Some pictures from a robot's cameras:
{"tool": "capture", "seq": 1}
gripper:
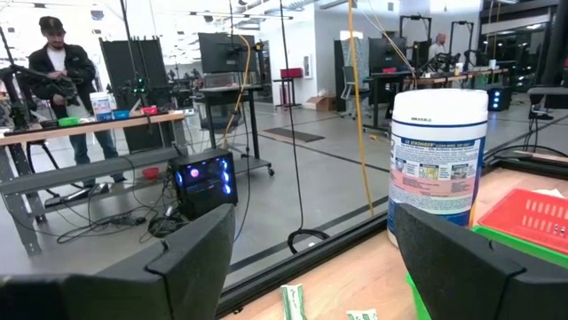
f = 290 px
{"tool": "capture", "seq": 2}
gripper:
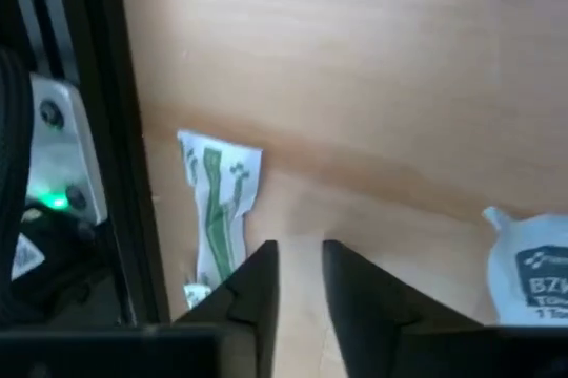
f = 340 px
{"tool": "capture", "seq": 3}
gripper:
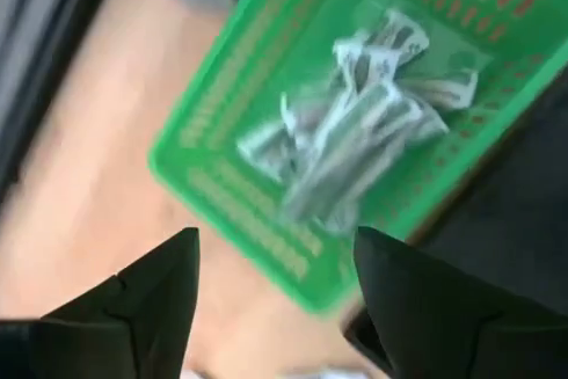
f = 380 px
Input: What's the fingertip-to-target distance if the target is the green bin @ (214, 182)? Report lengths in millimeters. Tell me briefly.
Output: The gap from the gripper tips to the green bin @ (214, 182) is around 97 mm.
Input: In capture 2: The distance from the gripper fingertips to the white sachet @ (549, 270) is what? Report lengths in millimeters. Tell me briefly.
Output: From the end effector fingertips to the white sachet @ (549, 270) it is 64 mm.
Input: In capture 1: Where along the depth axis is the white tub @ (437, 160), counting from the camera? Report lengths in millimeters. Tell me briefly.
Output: The distance between the lens and the white tub @ (437, 160) is 315 mm.
